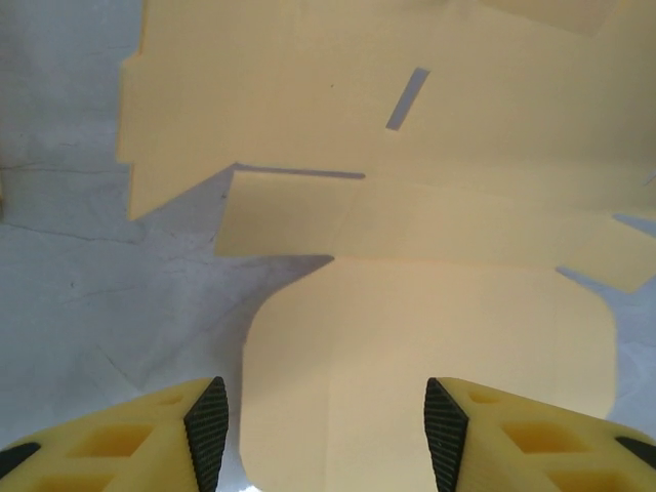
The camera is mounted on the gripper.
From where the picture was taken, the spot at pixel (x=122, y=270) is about fifteen centimetres away.
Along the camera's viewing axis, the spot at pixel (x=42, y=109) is fourteen centimetres out.
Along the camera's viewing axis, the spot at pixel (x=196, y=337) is fifteen centimetres out.
